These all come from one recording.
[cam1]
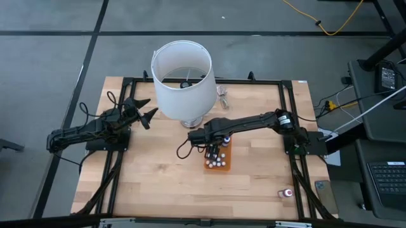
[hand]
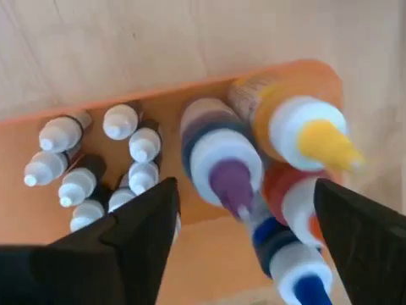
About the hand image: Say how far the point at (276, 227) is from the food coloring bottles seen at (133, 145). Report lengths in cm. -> I get 8.9 centimeters.
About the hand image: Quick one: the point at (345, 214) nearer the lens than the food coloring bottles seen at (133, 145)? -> Yes
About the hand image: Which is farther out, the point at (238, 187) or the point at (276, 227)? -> The point at (276, 227) is deeper.
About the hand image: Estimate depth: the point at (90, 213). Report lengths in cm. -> Roughly 16.7 centimeters.
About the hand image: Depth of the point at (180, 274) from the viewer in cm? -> About 23.8 centimeters from the camera.
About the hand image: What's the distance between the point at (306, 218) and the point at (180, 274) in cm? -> Close to 16.1 centimeters.
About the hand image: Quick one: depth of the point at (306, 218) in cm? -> I'd estimate 11.2 centimeters.
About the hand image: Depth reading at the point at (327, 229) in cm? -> The point at (327, 229) sits about 9.4 centimeters away.
